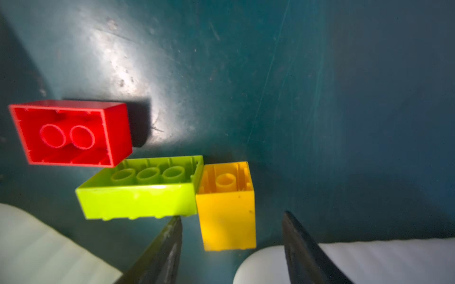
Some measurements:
After a left-right flip of the image, is the red lego at [70, 132] to the left or right of the lime green lego at [147, 187]? Right
If someone blew on the lime green lego at [147, 187] from the side facing away from the middle of the photo, which way would it drift in the image, right or left? Right
Which way, right or left, should the red lego at [70, 132] be pushed, as seen from the camera, to bring it to the middle of the picture? Right
